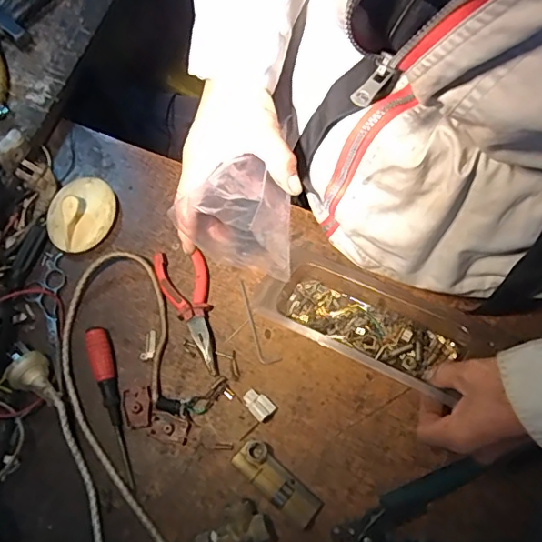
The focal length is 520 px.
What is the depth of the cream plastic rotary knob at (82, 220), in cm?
57.4
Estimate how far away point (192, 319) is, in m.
0.535
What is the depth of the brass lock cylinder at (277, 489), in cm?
48.0
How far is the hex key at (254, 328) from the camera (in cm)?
54.4
